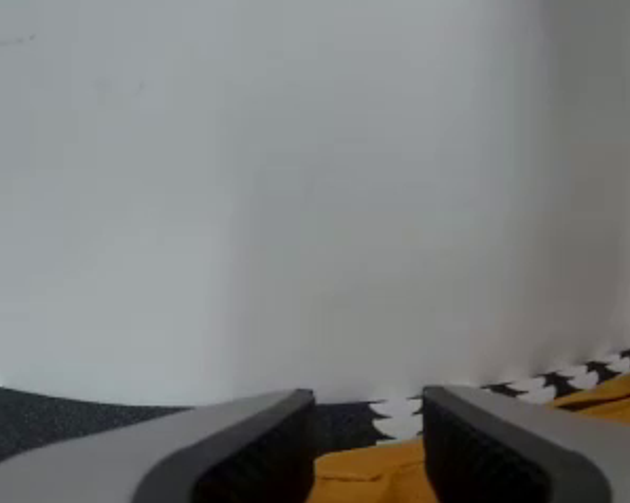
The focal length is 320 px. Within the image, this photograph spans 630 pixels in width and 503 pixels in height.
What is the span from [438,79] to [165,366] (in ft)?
0.932

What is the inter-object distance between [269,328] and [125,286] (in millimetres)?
106

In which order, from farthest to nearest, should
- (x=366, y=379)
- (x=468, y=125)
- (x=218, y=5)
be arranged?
(x=366, y=379)
(x=468, y=125)
(x=218, y=5)

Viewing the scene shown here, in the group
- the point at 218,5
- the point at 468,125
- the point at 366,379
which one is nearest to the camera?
the point at 218,5

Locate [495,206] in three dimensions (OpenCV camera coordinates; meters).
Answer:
(0.134, -0.033, 0.213)

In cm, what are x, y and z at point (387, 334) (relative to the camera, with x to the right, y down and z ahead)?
(5.4, 6.3, 23.1)

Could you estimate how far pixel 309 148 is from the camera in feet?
0.647

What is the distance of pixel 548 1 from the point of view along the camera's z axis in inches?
6.81

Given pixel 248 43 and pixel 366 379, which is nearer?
pixel 248 43

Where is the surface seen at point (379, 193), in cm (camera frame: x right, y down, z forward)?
(4.3, -3.9, 20.7)

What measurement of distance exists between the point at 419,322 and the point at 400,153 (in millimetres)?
126

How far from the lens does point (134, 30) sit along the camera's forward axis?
6.71 inches

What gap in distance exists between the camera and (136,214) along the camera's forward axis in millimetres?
200

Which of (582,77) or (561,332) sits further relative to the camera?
(561,332)

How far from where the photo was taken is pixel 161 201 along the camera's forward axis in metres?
0.199

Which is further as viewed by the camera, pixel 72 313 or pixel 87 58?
pixel 72 313

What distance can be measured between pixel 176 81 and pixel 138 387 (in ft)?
0.733

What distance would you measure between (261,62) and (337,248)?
0.430ft

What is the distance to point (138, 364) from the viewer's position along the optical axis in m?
0.222

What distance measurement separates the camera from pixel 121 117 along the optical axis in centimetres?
18.4

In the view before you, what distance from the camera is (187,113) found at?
187 millimetres

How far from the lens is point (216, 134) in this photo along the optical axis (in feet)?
0.628

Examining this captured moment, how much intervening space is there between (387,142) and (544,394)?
0.866 feet
